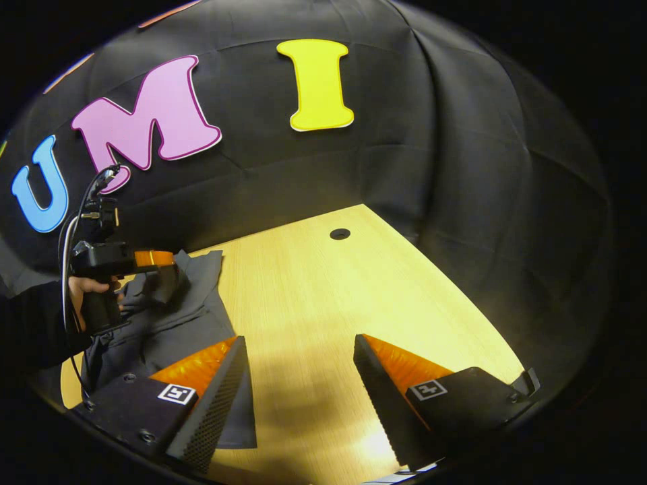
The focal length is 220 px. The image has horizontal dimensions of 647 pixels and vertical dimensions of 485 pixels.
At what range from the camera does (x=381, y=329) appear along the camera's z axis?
0.316 m

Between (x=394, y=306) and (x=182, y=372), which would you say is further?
(x=394, y=306)

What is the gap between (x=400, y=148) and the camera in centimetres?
56.7

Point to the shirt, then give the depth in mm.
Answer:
(182,323), 347 mm

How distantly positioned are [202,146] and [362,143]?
40.6 centimetres

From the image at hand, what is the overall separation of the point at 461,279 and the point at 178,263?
0.907 meters

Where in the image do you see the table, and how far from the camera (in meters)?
(323, 289), 0.412 meters

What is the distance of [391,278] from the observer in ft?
1.352

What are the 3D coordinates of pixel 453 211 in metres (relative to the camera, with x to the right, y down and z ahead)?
(0.397, -0.105, 0.562)

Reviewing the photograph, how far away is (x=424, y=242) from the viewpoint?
2.341 ft

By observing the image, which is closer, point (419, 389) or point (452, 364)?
point (419, 389)

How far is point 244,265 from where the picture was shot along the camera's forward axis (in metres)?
0.516

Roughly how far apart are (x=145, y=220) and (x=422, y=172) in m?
0.832

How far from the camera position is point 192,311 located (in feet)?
1.196

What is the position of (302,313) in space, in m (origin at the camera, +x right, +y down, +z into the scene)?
(-0.035, 0.145, 0.368)

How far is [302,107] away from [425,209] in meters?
0.518

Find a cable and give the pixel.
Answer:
[67, 242]

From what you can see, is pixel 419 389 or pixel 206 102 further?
pixel 206 102

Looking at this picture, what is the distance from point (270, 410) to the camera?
0.206 m

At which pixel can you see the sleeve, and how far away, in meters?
[203, 277], 0.460 meters

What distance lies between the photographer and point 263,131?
42.0 cm
